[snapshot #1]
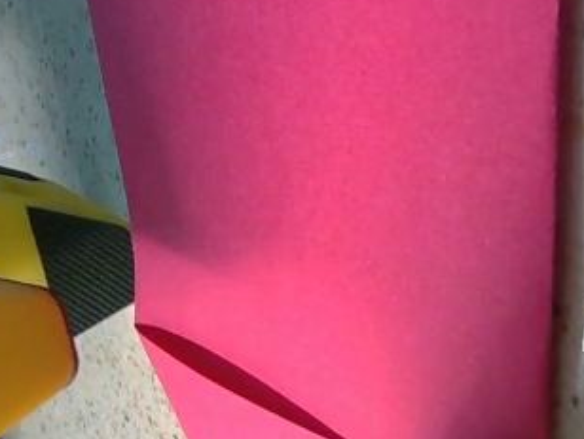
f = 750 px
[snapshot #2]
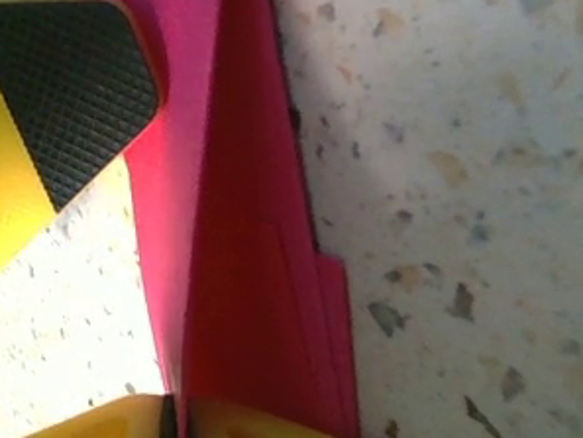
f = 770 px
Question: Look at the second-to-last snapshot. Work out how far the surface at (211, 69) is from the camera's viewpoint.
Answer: 0.121 m.

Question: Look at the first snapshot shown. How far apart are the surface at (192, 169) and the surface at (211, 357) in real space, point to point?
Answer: 0.037 m.

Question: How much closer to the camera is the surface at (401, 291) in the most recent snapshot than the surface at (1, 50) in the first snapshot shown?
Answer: 0.169 m.

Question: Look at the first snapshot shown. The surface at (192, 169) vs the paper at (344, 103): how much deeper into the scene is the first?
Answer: 0.041 m.

